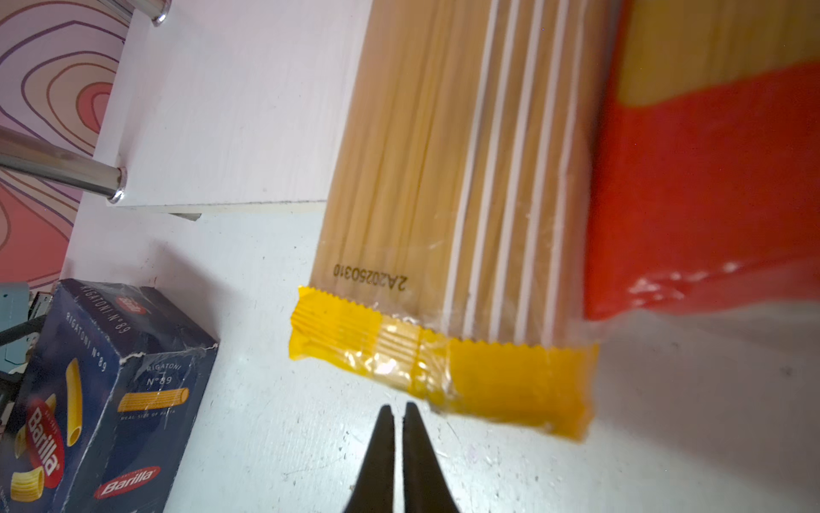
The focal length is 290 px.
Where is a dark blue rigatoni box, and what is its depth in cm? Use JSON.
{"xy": [103, 414], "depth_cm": 19.4}
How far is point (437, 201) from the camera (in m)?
0.08
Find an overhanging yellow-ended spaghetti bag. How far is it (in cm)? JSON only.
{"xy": [448, 268], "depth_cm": 7.2}
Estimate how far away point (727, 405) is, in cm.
10.9
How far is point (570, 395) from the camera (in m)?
0.06
